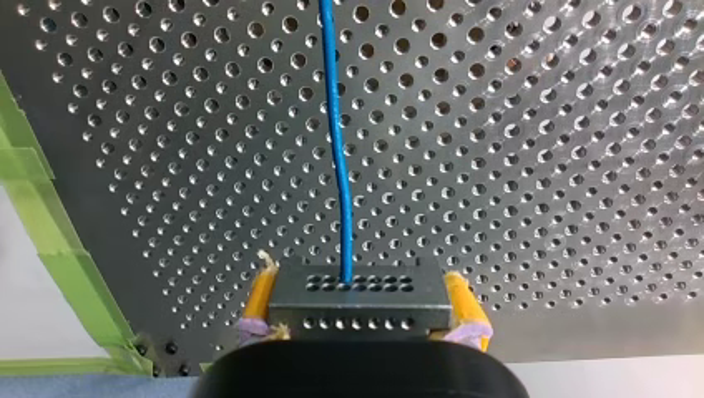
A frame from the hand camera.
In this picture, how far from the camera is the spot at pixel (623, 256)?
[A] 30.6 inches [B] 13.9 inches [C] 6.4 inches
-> [B]
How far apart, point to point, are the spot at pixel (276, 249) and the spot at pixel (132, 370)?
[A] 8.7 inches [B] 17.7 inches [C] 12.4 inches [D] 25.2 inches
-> [A]
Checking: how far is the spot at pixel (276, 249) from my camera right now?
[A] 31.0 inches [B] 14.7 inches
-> [B]
